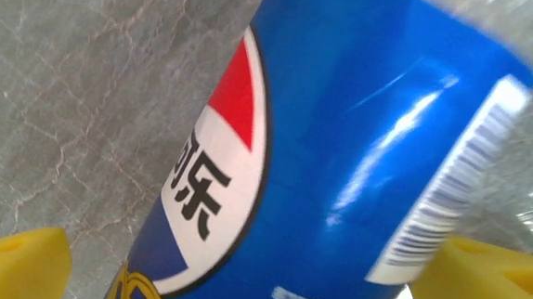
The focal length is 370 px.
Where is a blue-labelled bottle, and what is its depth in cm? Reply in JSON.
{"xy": [362, 109], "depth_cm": 4.6}
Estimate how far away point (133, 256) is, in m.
0.065
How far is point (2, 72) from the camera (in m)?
0.124
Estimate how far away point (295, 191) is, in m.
0.048
